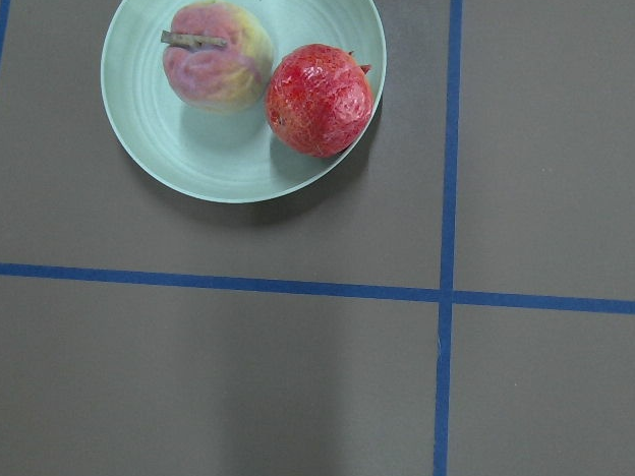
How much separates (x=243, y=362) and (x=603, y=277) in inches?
11.47

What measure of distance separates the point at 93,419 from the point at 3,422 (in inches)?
2.97

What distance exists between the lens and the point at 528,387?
1.180ft

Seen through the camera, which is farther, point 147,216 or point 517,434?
point 147,216

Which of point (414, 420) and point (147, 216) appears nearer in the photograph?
point (414, 420)

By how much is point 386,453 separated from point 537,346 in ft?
0.470

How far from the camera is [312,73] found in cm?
31.6

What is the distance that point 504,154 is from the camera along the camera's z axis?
0.381 meters

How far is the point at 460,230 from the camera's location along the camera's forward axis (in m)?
0.376

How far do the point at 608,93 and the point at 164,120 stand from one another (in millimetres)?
368

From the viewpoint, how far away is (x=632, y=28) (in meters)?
0.387

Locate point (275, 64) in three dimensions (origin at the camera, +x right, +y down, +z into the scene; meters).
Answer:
(-0.036, -0.147, 0.397)

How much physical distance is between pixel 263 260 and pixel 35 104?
24.6 centimetres

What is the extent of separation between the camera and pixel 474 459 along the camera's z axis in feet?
1.168

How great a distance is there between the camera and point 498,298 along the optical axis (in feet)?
1.209

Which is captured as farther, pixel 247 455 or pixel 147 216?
pixel 147 216

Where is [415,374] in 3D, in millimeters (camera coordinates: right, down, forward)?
(77, 107, 366)

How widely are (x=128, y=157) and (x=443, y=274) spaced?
280mm

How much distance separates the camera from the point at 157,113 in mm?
397

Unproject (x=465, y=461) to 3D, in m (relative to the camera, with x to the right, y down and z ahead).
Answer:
(0.113, 0.170, 0.356)

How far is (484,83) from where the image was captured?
1.277ft
